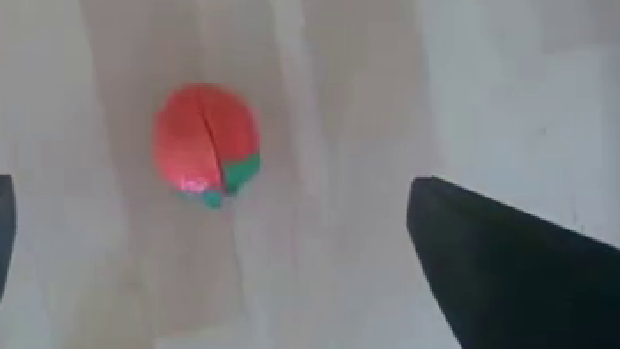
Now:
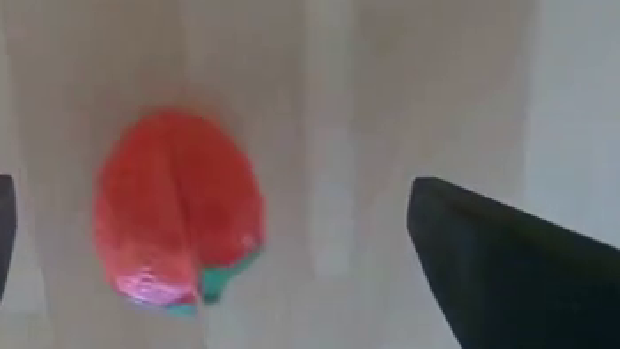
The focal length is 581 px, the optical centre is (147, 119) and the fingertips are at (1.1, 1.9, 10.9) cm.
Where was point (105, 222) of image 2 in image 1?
[162, 144]
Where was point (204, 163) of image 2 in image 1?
[218, 105]
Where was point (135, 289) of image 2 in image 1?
[183, 182]
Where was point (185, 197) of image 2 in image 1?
[208, 123]
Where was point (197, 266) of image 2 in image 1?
[221, 167]
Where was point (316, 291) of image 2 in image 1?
[309, 209]
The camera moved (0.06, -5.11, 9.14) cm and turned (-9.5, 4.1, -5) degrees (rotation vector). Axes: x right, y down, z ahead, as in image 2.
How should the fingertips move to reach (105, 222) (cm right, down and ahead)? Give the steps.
Same point in image 1: (162, 144)
Lens distortion: small
Without the rotation = (162, 144) rotated by (9.5, -4.1, 5) degrees = (122, 47)
Parallax in y = 47 - 222 = -175 px
Pixels from centre = 47 - 119 = -72 px
Depth = (focal length * move down - pixels from centre * move ahead) / parallax = (581 * (-5.11) - (-72) * 9.14) / (-175) = (-2968.91 - (-658.08)) / (-175) = -2310.83 / (-175) = 13.2 cm
Right of the camera = (x - centre x) * depth / focal length = (105 - 147) * 13.2 / 581 = -1.0 cm
Down from the camera = (y - centre y) * depth / focal length = (222 - 119) * 13.2 / 581 = 2.3 cm
Offset = (right, down, depth) - fingertips = (-1.0, 2.3, 13.2) - (1.1, 1.9, 10.9) = (-2.1, 0.4, 2.3) cm
Is that point where the fingertips would close? no
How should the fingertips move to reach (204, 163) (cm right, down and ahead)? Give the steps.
Same point in image 1: (218, 105)
Lens distortion: small
Without the rotation = (218, 105) rotated by (9.5, -4.1, 5) degrees = (182, 12)
Parallax in y = 12 - 163 = -151 px
Pixels from centre = 12 - 119 = -107 px
Depth = (focal length * move down - pixels from centre * move ahead) / parallax = (581 * (-5.11) - (-107) * 9.14) / (-151) = (-2968.91 - (-977.98)) / (-151) = -1990.93 / (-151) = 13.2 cm
Right of the camera = (x - centre x) * depth / focal length = (204 - 147) * 13.2 / 581 = 1.3 cm
Down from the camera = (y - centre y) * depth / focal length = (163 - 119) * 13.2 / 581 = 1.0 cm
Offset = (right, down, depth) - fingertips = (1.3, 1.0, 13.2) - (1.1, 1.9, 10.9) = (0.2, -0.9, 2.3) cm
Is that point where the fingertips would close? no
